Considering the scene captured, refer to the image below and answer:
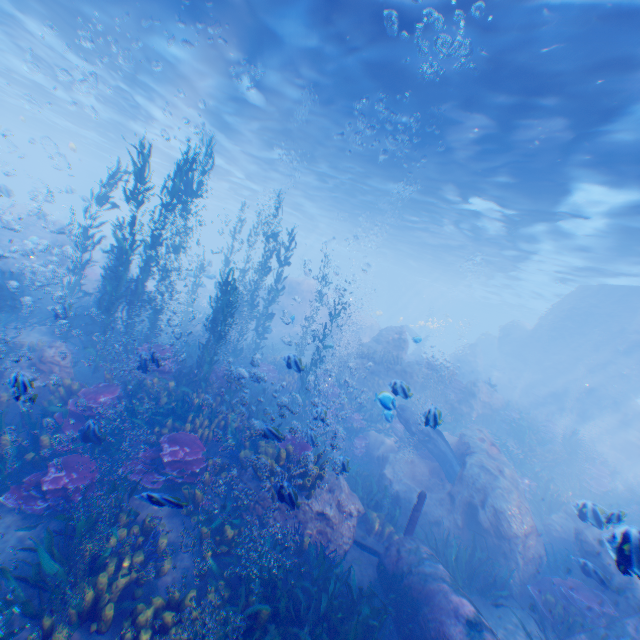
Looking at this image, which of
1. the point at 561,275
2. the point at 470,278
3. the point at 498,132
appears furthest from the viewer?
the point at 470,278

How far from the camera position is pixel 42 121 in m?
37.3

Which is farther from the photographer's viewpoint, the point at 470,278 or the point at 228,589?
the point at 470,278

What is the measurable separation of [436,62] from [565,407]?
26720mm

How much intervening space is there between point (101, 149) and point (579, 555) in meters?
57.1

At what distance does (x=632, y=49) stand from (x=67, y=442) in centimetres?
1518

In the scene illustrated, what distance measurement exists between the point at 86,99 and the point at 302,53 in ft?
73.1

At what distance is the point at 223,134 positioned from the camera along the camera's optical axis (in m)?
21.1

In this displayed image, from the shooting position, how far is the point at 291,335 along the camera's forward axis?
23.8 metres

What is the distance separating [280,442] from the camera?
8.74 m

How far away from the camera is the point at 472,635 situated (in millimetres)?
4891

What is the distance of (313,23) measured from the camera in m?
9.38

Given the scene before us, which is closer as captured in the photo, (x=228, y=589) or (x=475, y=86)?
(x=228, y=589)

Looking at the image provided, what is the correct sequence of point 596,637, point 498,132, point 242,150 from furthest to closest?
point 242,150, point 498,132, point 596,637

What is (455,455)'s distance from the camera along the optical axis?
12.9 meters

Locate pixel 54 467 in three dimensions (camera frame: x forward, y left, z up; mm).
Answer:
(5996, 4975, -2764)

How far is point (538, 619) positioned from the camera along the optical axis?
7055mm

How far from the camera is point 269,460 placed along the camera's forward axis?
6.94 m

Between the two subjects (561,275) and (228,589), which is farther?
(561,275)

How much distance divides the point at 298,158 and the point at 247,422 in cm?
1756

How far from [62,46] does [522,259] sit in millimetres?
32388

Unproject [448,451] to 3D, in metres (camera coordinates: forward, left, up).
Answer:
(12.71, -5.10, -5.22)

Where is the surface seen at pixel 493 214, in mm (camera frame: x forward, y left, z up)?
(18797, -10191, 6197)
